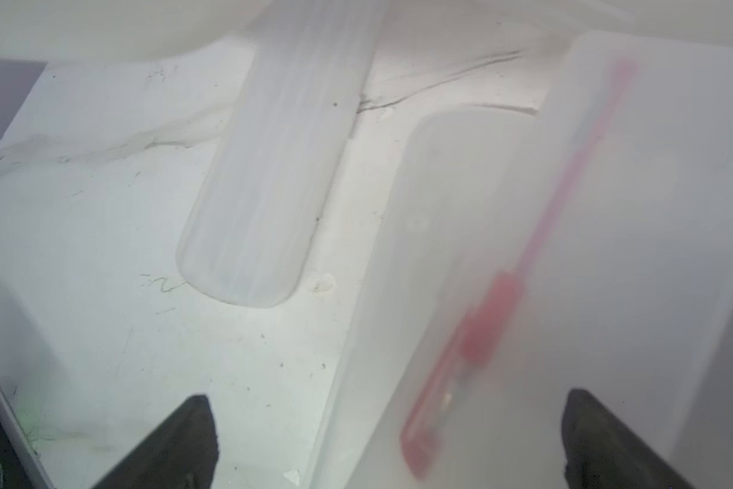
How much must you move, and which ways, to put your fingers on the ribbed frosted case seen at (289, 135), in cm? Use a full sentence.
Reaching the ribbed frosted case seen at (289, 135) means the fingers travel 5.8 cm to the left, 0.7 cm up and 16.6 cm forward.

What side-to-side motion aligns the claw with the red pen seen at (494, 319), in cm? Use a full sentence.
For the fingers to line up with the red pen seen at (494, 319), the hand should shift 3.6 cm to the right.

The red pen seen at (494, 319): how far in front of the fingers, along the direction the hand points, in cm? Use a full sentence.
The approach-axis offset between the TCP and the red pen seen at (494, 319) is 3.7 cm.

